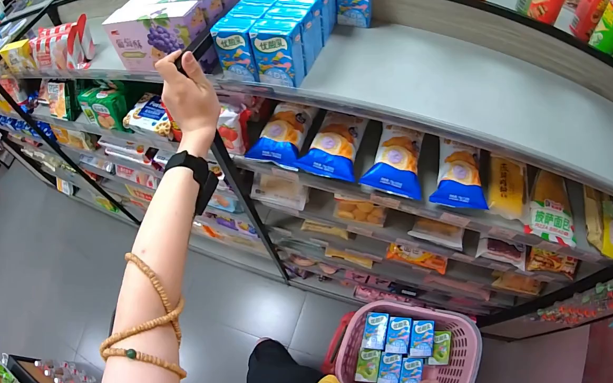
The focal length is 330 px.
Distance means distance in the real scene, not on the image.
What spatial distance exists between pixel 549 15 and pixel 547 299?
1.00m

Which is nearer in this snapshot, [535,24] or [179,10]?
[179,10]

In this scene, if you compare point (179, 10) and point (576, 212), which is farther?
point (576, 212)

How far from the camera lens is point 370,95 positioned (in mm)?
483

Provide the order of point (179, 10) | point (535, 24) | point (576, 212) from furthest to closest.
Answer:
1. point (576, 212)
2. point (535, 24)
3. point (179, 10)

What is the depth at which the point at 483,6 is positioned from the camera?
0.50 m

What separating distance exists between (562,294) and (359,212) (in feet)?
2.92

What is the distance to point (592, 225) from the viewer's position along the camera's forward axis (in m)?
0.51

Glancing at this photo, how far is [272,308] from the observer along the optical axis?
5.572 feet

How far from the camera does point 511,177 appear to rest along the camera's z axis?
550 mm

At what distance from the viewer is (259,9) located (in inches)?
18.16

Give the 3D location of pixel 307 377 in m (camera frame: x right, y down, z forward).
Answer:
(0.006, 0.488, 0.752)

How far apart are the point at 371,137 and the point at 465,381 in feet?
2.51

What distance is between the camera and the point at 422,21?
58.1 centimetres

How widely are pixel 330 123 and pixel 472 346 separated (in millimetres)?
767

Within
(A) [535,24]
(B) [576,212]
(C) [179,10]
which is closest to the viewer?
(C) [179,10]

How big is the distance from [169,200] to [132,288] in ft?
0.38

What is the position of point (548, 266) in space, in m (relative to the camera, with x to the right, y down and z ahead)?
(0.609, 0.188, 0.633)

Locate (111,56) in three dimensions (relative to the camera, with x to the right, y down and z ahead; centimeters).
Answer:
(-46.7, -32.7, 62.8)

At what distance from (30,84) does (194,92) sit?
1076mm

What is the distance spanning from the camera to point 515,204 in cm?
53.4

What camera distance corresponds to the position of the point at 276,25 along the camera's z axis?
0.43 m
